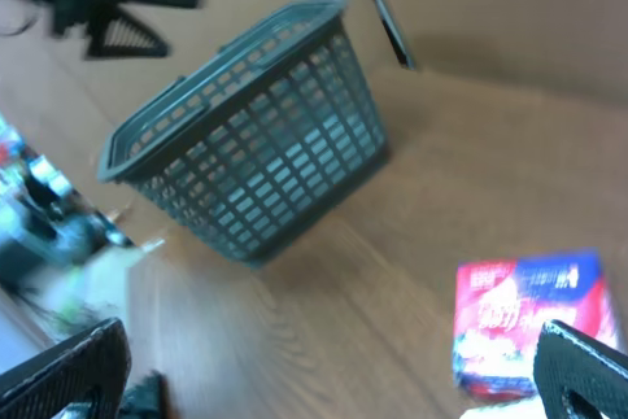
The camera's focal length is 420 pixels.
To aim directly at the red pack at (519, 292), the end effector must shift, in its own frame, down.
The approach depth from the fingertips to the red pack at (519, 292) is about 246 millimetres.
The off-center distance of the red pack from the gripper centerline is 176 millimetres to the right.
